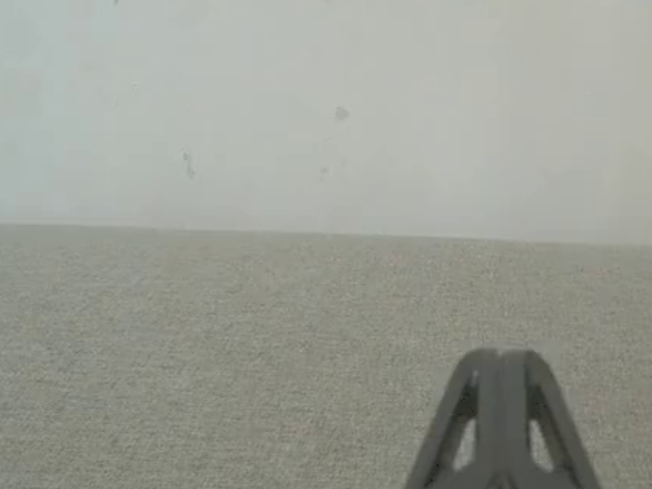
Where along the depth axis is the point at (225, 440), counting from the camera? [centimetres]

approx. 29.9 cm

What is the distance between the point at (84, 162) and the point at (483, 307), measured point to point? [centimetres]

approx. 40.9 cm

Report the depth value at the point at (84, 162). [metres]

approx. 0.683 m

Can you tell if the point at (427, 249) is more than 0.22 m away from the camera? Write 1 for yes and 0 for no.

1

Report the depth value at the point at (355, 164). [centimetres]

approx. 62.7 cm

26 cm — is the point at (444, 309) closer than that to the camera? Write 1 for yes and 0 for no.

0

